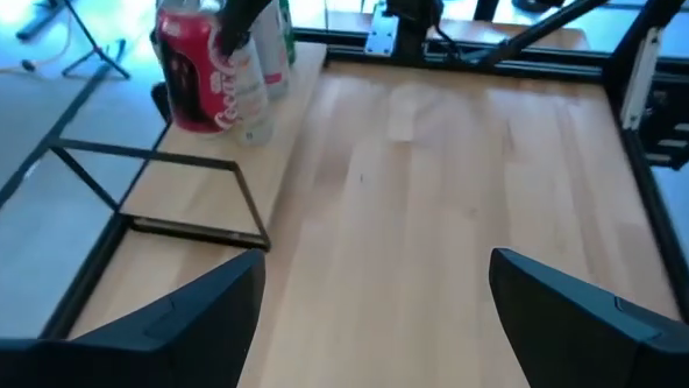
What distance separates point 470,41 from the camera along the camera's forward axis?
2.422 ft

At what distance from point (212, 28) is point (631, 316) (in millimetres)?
333

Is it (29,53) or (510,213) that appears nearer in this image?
(510,213)

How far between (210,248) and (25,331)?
1.247 meters

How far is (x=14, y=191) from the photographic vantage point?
1.613 m

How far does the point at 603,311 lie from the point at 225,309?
0.238 ft

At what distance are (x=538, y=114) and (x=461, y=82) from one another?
0.143 metres

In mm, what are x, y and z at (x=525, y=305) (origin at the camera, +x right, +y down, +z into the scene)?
(42, 26, 87)

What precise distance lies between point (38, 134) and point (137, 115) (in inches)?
18.96

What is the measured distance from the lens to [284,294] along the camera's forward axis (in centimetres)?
46.5

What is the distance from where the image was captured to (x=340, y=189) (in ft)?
1.820

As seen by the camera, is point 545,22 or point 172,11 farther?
point 545,22

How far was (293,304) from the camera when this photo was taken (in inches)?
17.99

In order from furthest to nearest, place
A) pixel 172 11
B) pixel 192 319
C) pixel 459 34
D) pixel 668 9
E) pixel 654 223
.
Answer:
pixel 459 34 > pixel 668 9 > pixel 654 223 > pixel 172 11 > pixel 192 319

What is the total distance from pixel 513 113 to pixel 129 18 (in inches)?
106.90

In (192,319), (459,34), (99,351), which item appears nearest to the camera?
(99,351)

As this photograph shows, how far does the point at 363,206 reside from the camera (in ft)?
1.760

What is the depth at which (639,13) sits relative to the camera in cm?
59.8

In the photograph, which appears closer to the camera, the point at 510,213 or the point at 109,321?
the point at 109,321

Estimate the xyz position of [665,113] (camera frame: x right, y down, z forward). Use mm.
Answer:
(584, -146, 689)

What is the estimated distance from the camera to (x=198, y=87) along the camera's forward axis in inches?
13.39

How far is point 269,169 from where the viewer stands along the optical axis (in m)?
0.522

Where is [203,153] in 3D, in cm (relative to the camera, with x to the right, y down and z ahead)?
(-20.4, -5.9, 54.1)
